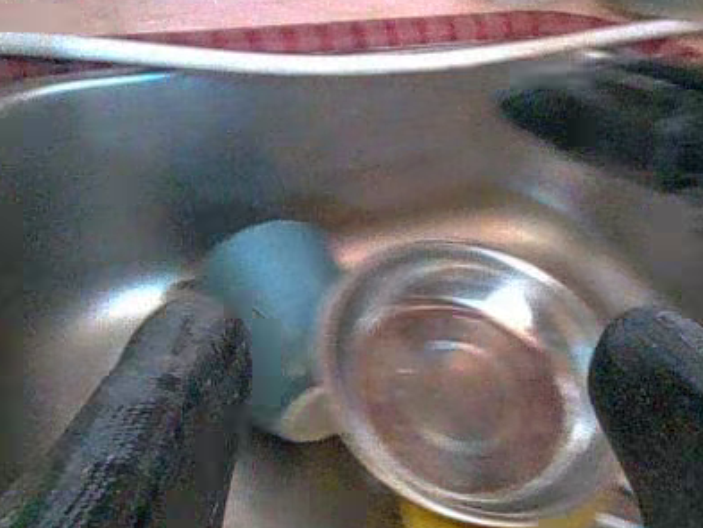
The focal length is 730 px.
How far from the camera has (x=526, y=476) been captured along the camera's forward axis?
30.1 centimetres

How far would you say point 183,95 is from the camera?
13.53 inches

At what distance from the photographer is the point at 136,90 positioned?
13.14 inches

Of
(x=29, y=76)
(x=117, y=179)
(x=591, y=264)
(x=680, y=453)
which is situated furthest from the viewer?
(x=591, y=264)

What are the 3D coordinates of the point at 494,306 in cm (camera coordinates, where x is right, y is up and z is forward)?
(6.9, -2.0, 34.6)

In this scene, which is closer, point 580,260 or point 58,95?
point 58,95

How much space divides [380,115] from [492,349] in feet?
0.461

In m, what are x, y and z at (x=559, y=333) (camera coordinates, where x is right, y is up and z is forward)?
(0.099, -0.033, 0.342)

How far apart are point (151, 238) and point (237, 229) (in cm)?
4.9

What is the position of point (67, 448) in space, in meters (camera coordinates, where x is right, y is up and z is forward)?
(-0.026, -0.017, 0.067)

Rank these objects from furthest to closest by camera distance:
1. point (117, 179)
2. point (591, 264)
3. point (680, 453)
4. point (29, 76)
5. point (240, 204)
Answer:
point (591, 264) > point (240, 204) > point (117, 179) > point (29, 76) > point (680, 453)

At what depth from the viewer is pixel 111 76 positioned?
0.329m

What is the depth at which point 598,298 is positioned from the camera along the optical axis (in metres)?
0.453

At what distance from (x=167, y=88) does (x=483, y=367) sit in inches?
7.75

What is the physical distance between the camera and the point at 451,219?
465 mm

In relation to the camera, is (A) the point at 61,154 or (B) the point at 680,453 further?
(A) the point at 61,154

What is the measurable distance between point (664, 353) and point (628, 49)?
0.370 m

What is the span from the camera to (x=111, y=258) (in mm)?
371

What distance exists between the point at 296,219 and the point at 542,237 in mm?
170

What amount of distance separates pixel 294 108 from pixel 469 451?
189 millimetres

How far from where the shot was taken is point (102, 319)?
1.229ft

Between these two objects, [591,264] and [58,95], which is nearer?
[58,95]

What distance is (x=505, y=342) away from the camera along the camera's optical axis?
0.344 meters
